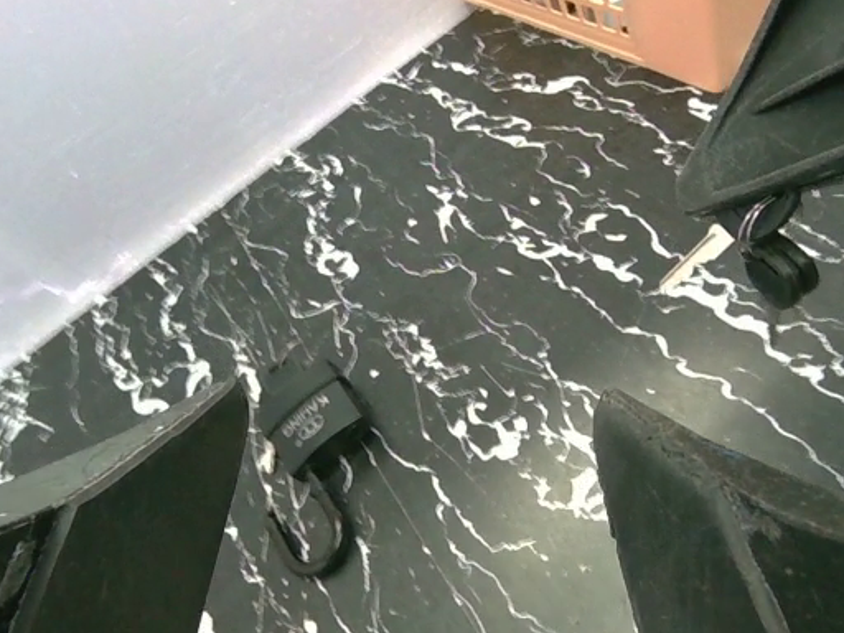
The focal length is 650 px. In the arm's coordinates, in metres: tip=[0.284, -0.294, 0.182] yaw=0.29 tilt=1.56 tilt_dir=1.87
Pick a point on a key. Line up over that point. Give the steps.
Key: at (689, 262)
Spot straight below the gripper: (584, 605)
Gap right in the image ≈ 0.083 m
Gap up in the image ≈ 0.167 m
Image right, in the arm's axes = (cos(yaw), sin(yaw)) = (cos(0.29), sin(0.29)) = (0.958, 0.286)
Image up, in the arm's axes = (-sin(yaw), cos(yaw)) = (-0.286, 0.958)
Move = gap right · image right + gap up · image up = 0.083 · (0.958, 0.286) + 0.167 · (-0.286, 0.958) = (0.032, 0.184) m
New position = tip + move = (0.284, -0.294) + (0.032, 0.184) = (0.316, -0.110) m
Distance to move = √(0.032² + 0.184²) = 0.187 m
Lined up already (within 0.02 m)? 0.187 ≥ 0.02, so no
